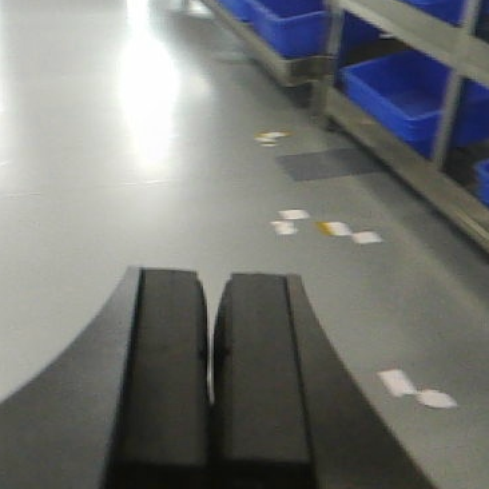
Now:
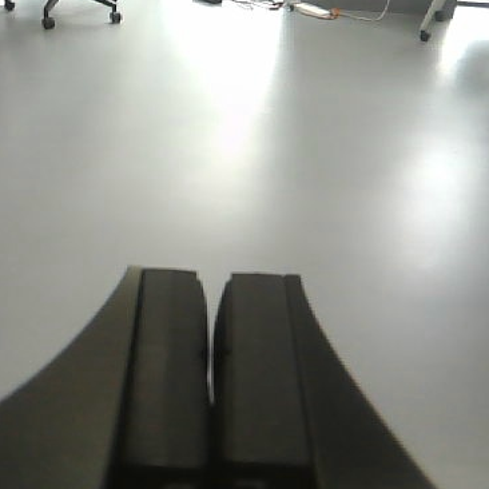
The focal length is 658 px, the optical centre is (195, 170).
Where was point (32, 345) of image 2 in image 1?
[18, 284]
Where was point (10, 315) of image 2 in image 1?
out of view
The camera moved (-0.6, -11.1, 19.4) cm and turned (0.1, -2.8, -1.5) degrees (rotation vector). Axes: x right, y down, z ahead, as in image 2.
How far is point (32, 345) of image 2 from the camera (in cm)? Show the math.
Same point in image 1: (18, 284)
Lens distortion: small
Without the rotation = (18, 284) rotated by (-0.1, 2.8, 1.5) degrees = (49, 280)
Disparity in y = 280 - 345 = -65 px
Pixels from centre = 280 - 170 = 110 px
Depth = (focal length × move down - pixels from centre × move ahead) / disparity = (658 × (-11.1) - 110 × 19.4) / (-65) = (-7303.8 - 2134) / (-65) = -9437.8 / (-65) = 145.2 cm
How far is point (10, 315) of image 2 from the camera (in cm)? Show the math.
Same point in image 1: out of view, so can't triangulate
Estimated depth ≈ 150.7 cm
